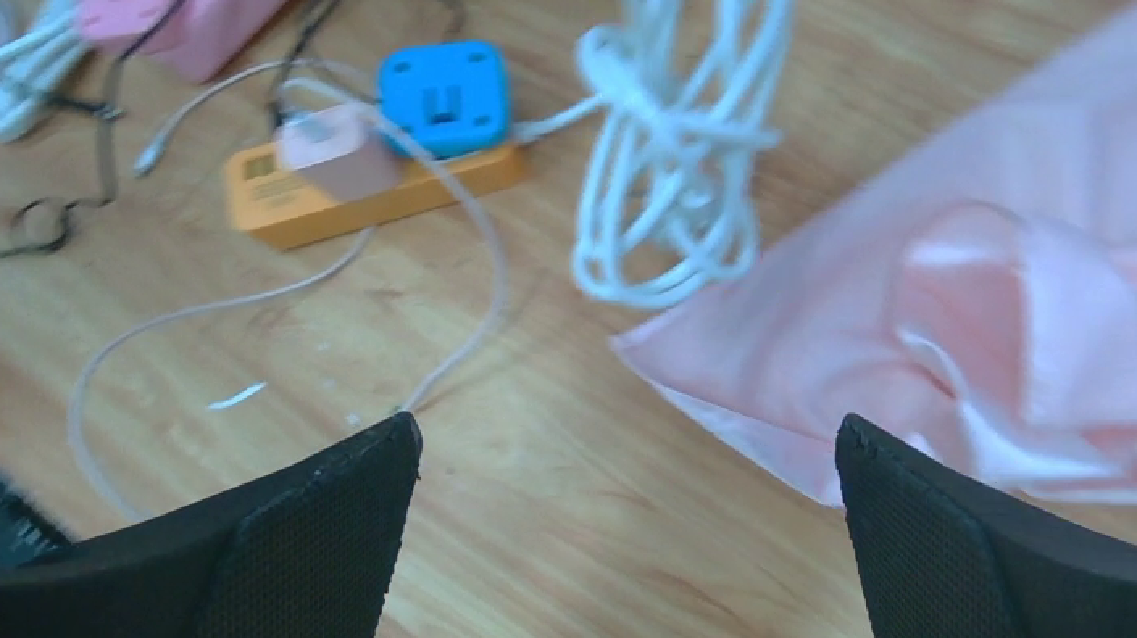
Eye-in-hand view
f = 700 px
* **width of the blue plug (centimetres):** 6.7
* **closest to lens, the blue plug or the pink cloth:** pink cloth
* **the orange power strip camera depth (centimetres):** 37.3
